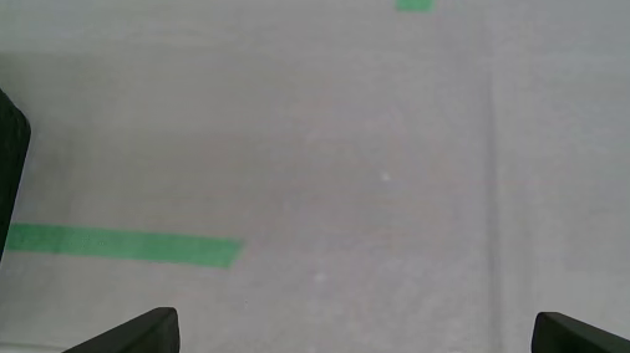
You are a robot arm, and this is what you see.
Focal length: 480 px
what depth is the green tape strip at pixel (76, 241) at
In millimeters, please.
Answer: 312 millimeters
